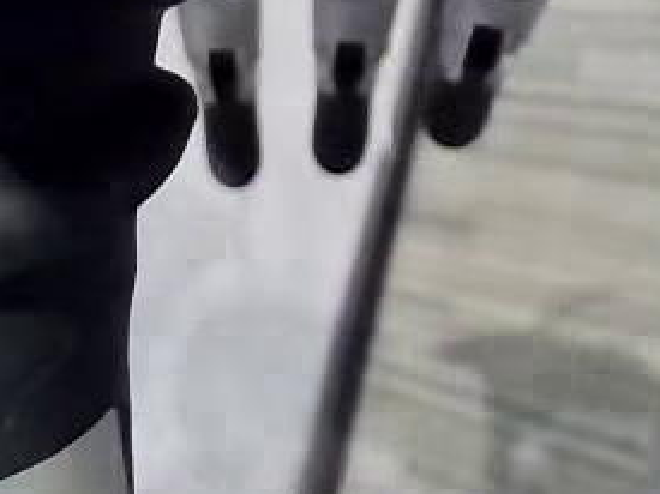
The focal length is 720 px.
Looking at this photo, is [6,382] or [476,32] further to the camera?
[476,32]

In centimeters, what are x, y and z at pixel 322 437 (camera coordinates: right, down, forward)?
(-0.6, 16.2, 61.5)

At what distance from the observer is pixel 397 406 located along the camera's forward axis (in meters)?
0.62

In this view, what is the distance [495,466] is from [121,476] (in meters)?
0.55

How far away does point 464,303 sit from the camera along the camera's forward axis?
599mm

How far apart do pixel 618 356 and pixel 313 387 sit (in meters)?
0.23

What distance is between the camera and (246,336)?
1.588 feet

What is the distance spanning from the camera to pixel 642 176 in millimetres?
540

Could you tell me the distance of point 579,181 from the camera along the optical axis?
562 mm

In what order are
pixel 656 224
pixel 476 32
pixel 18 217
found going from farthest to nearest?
pixel 656 224 > pixel 476 32 > pixel 18 217

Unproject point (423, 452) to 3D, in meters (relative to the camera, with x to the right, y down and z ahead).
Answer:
(0.079, 0.173, 0.609)

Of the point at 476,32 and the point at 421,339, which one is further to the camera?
the point at 421,339

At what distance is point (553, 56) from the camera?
0.58 m

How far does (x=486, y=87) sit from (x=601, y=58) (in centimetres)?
46.3

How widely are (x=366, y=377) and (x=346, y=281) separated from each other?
4.01 inches

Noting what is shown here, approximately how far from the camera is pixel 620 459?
0.53 metres

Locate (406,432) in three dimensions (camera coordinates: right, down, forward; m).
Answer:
(0.066, 0.159, 0.618)

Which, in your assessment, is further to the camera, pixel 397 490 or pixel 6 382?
pixel 397 490

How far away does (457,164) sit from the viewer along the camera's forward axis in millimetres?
611

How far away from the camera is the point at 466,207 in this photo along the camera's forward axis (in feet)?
1.98

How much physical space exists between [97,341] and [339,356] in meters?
0.55

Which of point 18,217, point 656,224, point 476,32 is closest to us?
point 18,217

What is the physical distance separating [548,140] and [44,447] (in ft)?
1.83
